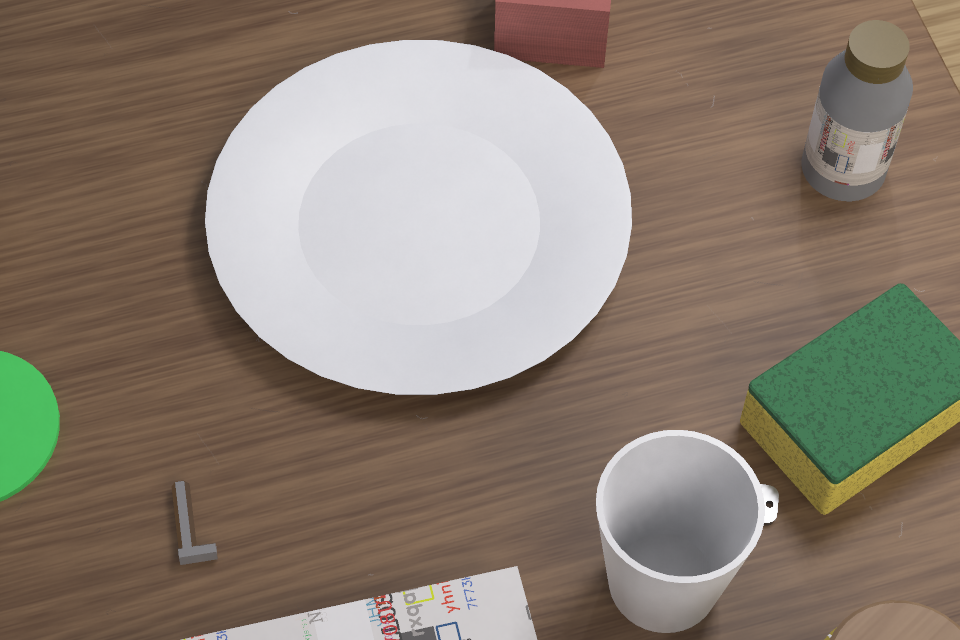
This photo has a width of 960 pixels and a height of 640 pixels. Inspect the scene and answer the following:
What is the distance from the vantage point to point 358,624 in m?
0.935

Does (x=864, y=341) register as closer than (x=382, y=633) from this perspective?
No

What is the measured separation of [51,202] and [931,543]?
1.595 feet

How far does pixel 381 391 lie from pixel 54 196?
21.8 centimetres

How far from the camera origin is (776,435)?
0.983 m

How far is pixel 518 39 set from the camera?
1113 millimetres

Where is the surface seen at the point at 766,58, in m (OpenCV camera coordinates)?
(0.160, -0.146, 1.132)

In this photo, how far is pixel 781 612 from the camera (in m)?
0.963

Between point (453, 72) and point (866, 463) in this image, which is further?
point (453, 72)

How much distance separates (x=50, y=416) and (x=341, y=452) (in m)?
0.146

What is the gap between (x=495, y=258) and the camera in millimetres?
1057

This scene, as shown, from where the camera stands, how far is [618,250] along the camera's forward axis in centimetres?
104.6

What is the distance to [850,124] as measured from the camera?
1027mm

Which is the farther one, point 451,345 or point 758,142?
point 758,142

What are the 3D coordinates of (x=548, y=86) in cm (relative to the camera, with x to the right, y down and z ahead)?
(3.7, -12.6, 110.0)

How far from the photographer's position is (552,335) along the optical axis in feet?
3.350

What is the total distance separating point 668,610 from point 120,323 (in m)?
0.322
